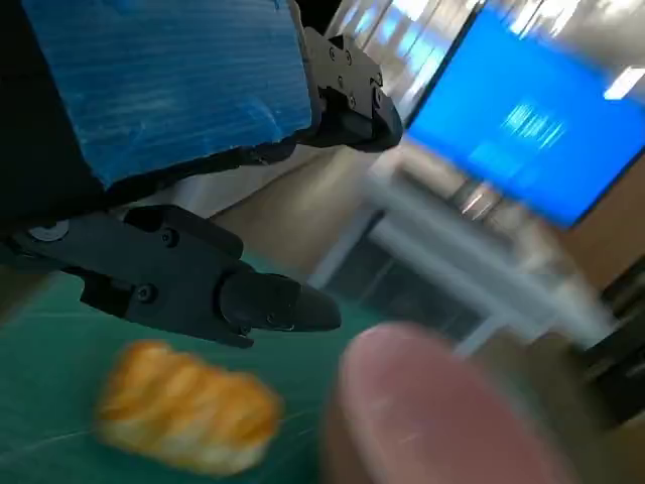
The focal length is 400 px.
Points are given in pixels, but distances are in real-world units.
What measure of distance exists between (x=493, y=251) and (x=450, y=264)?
0.413 ft

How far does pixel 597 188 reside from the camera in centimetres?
107.3

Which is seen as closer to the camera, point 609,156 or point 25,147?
point 25,147

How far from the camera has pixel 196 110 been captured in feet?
0.20

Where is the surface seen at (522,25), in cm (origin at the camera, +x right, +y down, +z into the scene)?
(48.4, -52.6, 94.0)

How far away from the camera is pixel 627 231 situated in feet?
8.79

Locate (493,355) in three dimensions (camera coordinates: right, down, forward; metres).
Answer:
(0.974, 0.627, 2.224)

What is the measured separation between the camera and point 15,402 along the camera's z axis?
22.7 cm

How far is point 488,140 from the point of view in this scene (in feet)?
3.46

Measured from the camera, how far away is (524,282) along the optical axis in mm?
986

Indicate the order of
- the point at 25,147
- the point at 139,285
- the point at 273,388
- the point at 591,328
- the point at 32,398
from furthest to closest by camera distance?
the point at 591,328 > the point at 273,388 > the point at 32,398 > the point at 139,285 > the point at 25,147

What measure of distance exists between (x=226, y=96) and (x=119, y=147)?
0.02 meters

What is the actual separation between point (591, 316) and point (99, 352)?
1138 millimetres

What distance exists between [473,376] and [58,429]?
0.31 metres

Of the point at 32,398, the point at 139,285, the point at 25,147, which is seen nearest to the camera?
the point at 25,147

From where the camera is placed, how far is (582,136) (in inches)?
40.70

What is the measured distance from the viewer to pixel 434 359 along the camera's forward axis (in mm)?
353

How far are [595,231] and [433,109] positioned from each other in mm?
2405

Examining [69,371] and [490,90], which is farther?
[490,90]

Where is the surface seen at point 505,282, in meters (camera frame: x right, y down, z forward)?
(0.468, 0.097, 0.999)

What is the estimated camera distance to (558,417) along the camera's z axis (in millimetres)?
2030

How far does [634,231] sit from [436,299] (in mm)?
2242

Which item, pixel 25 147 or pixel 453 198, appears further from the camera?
pixel 453 198
